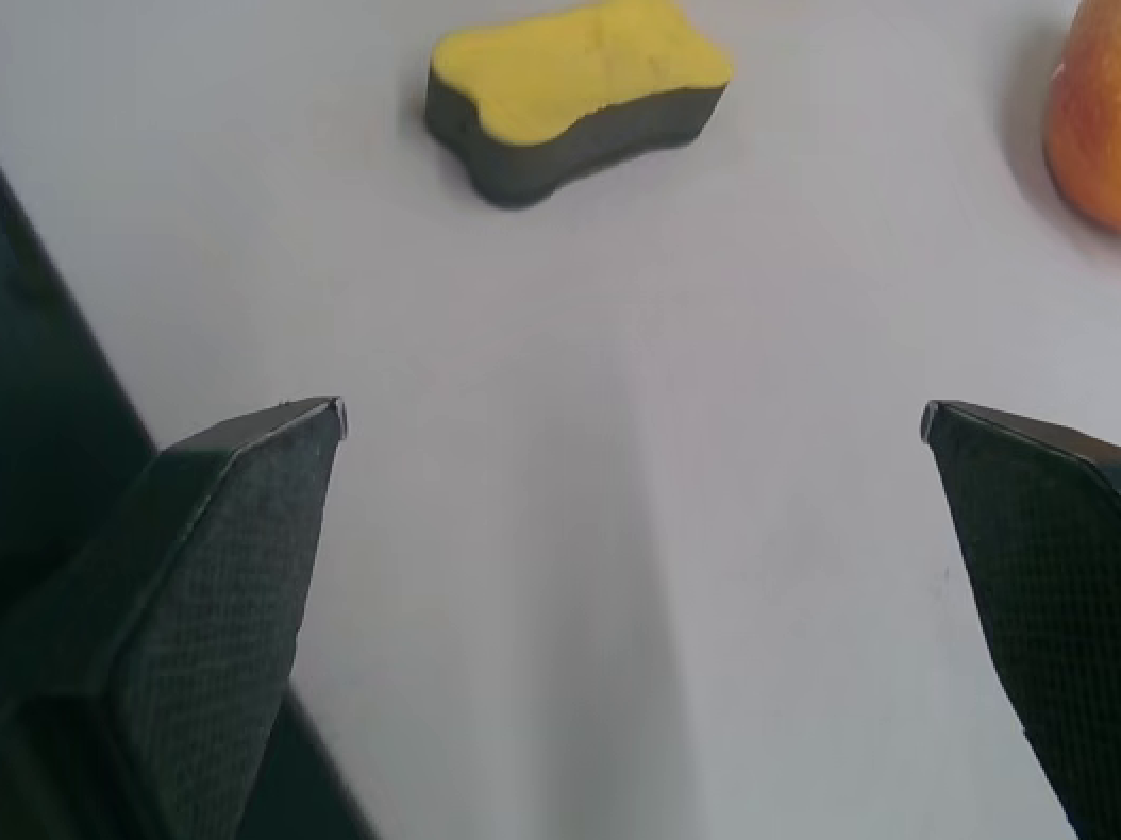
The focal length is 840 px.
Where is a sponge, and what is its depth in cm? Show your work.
Location: (545, 98)
Opposite edges: (440, 139), (701, 36)
Size in pixels = sqrt((701 - 440)**2 + (139 - 36)**2) = 281 px
Actual size ~ 7.3 cm
Distance = focal length * actual size / size in pixels = 840 * 7.3 / 281 = 21.8 cm
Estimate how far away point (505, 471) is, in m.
0.180
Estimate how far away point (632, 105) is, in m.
0.207
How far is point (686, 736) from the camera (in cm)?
16.0
